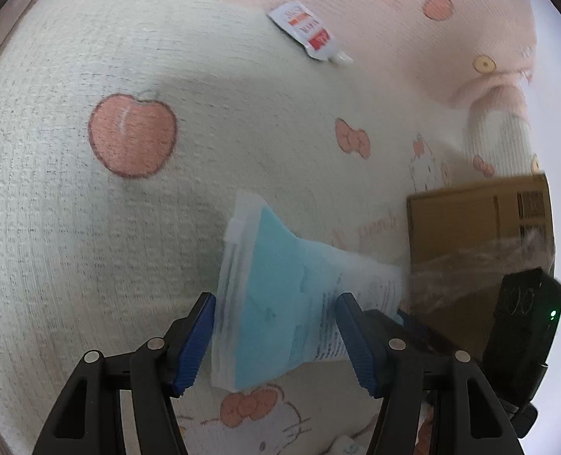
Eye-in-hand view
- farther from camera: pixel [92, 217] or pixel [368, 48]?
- pixel [368, 48]
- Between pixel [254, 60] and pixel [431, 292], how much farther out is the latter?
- 76 mm
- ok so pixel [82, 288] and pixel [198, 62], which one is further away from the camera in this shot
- pixel [198, 62]
